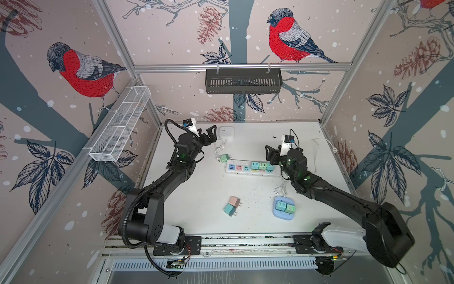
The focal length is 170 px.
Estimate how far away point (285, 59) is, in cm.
94.5
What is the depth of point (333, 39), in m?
0.852
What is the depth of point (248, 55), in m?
0.930
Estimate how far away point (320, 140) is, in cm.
112.5
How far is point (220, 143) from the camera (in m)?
1.117
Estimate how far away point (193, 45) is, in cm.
88.0
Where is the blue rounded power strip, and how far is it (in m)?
(282, 215), 0.806 m
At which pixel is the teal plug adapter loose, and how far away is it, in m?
(281, 206), 0.788 m
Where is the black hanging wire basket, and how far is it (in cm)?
(218, 81), 95.8 cm
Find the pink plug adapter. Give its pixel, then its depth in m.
(234, 201), 0.858 m
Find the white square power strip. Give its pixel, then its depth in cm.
(227, 131), 114.7 cm
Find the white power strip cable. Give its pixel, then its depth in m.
(334, 150), 1.108 m
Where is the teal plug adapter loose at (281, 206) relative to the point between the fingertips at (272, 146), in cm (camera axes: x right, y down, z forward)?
3.0, 27.1, -4.7
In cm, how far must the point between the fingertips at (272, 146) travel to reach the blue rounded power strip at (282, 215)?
32.4
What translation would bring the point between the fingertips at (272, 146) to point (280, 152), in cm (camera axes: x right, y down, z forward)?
1.0, 2.2, -10.1
